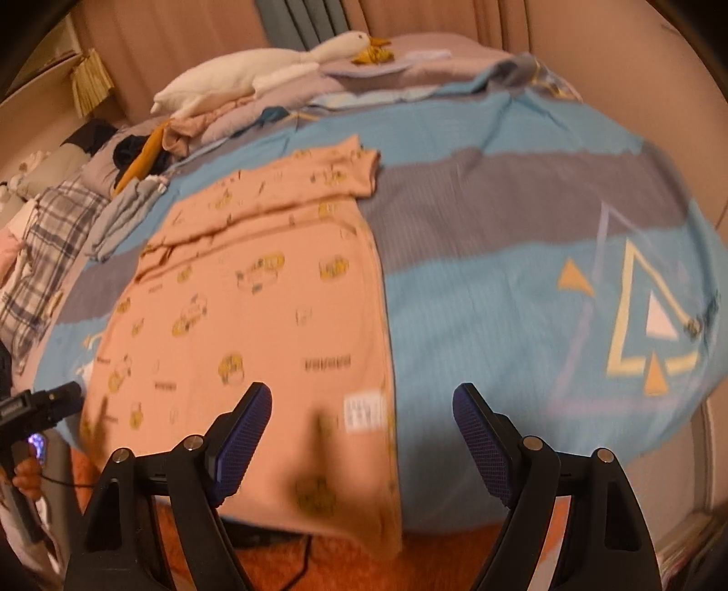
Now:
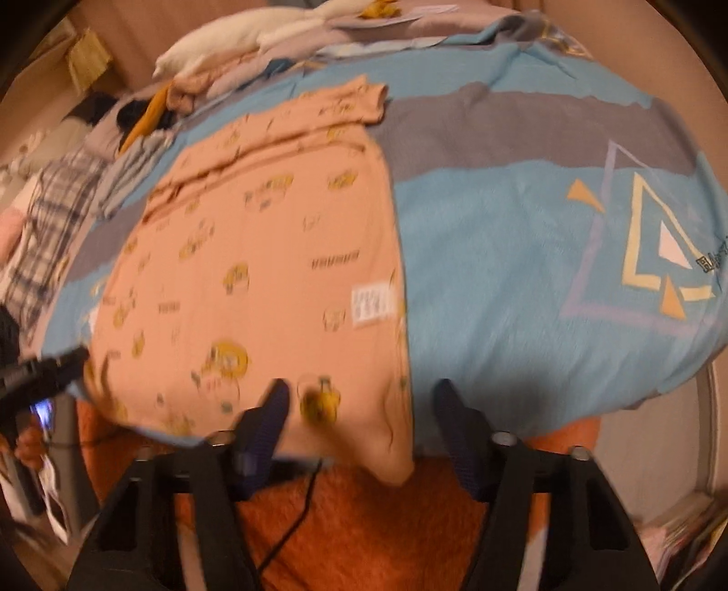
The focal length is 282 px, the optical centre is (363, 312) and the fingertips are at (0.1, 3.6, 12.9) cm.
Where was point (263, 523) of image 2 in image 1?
[262, 582]
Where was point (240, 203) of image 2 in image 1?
[232, 280]
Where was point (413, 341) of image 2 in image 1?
[401, 449]
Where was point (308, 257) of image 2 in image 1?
[301, 357]
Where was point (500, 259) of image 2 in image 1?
[488, 364]
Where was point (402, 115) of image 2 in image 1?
[395, 188]
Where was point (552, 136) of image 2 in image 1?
[544, 207]
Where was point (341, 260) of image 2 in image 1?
[333, 364]
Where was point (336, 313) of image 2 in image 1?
[329, 420]
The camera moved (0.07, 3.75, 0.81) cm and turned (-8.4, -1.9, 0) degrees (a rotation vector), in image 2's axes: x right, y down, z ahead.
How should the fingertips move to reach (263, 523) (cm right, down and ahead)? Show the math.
Match in image 1: (262, 582)
Lens distortion: too large to triangulate
Estimated depth ≈ 17.4 cm
Right of the camera ≈ -8.3 cm
Down from the camera ≈ 17.5 cm
Offset = (right, down, depth) - fingertips = (-8.3, 17.5, 17.4) - (0.1, 3.6, 12.9) = (-8.4, 13.9, 4.5) cm
Would closing now pinch that exact spot? no
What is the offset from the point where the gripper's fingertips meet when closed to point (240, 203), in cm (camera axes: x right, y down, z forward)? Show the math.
Match in image 1: (232, 280)
Lens distortion: too large to triangulate
Estimated depth ≈ 22.8 cm
Right of the camera ≈ -11.3 cm
Down from the camera ≈ -10.1 cm
Offset = (right, down, depth) - fingertips = (-11.3, -10.1, 22.8) - (0.1, 3.6, 12.9) = (-11.4, -13.7, 9.9) cm
Would closing now pinch that exact spot? no
